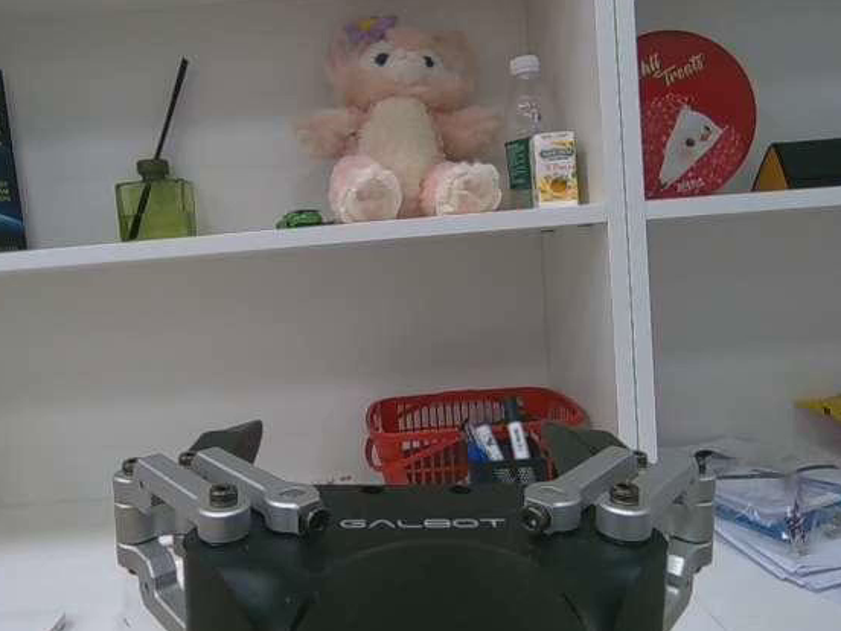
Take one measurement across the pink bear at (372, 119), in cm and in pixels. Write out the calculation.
Actual span ≈ 22.7 cm
Edge pixels: (298, 125), (490, 110)
Span in pixels = √((490 - 298)² + (125 - 110)²) = 193 px
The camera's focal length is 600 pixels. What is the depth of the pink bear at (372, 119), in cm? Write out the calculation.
Distance = focal length × actual span / span in pixels = 600 × 22.7 / 193 = 70.6 cm
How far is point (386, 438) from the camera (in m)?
0.662
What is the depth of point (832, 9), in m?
0.795
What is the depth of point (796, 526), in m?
0.556
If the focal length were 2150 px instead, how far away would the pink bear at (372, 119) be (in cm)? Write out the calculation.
Distance = focal length × actual span / span in pixels = 2150 × 22.7 / 193 = 252.9 cm
